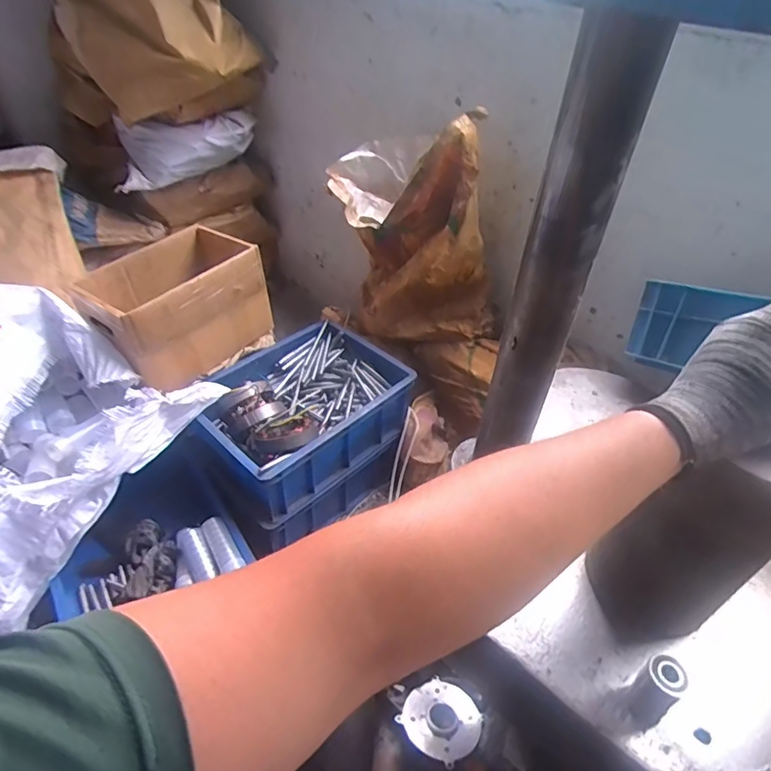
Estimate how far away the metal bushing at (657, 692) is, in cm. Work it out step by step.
Edges: (680, 663), (631, 717)
True size ~ 6.6 cm
Size in pixels = sqrt((680 - 631)**2 + (717 - 663)**2) = 73 px
Focal length ~ 510 px
Distance from the camera = focal length * true size / size in pixels = 510 * 6.6 / 73 = 46.1 cm
